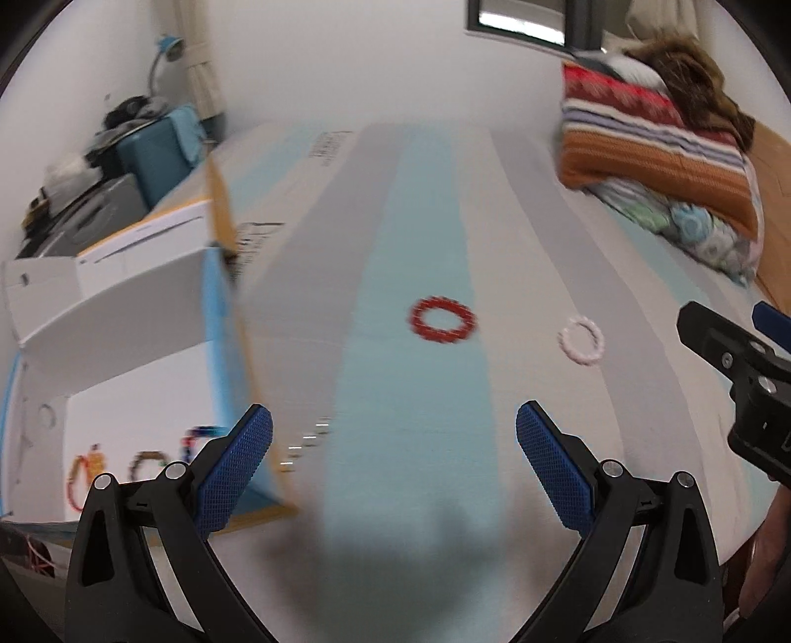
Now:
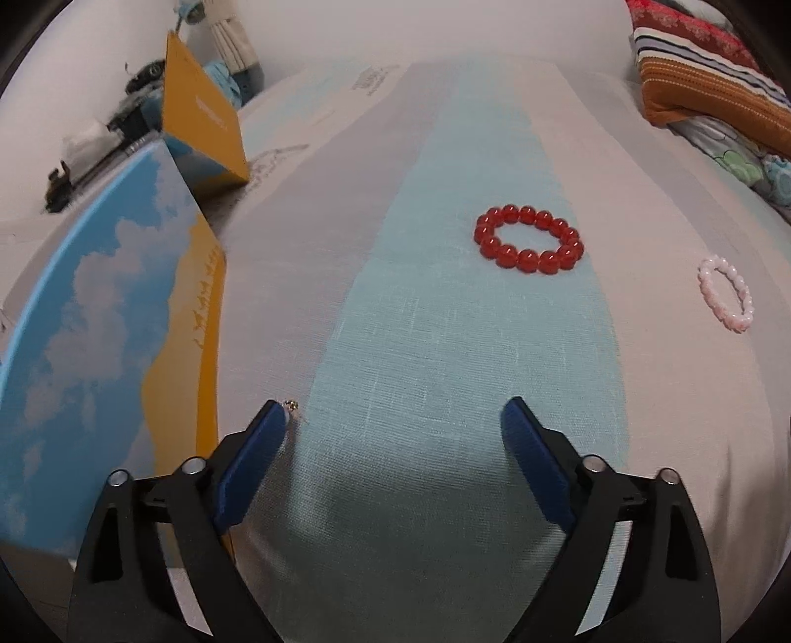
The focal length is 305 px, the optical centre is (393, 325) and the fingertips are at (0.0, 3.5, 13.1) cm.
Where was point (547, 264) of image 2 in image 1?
[454, 337]
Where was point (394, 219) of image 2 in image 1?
[360, 306]
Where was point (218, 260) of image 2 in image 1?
[244, 331]
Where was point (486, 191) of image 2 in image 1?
[418, 283]
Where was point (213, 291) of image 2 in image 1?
[248, 354]
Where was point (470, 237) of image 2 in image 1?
[407, 320]
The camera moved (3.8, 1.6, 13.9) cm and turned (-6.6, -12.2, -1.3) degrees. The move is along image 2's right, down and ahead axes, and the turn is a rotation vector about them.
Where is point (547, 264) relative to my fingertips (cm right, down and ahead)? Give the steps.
Match in image 1: (454, 337)
Lens distortion: too large to triangulate
Depth ≈ 16.3 cm
Right of the camera ≈ 9.2 cm
Down from the camera ≈ -3.6 cm
Offset = (right, down, depth) - fingertips = (9.2, -3.6, 16.3) - (0.0, 3.5, 13.1) = (9.2, -7.1, 3.2) cm
Between the fingers? no
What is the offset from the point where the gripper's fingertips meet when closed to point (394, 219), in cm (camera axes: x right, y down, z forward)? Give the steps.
Match in image 1: (360, 306)
Lens distortion: too large to triangulate
Depth ≈ 21.8 cm
Right of the camera ≈ 0.1 cm
Down from the camera ≈ -7.9 cm
Offset = (right, down, depth) - fingertips = (0.1, -7.9, 21.8) - (0.0, 3.5, 13.1) = (0.1, -11.4, 8.7) cm
Between the fingers? no
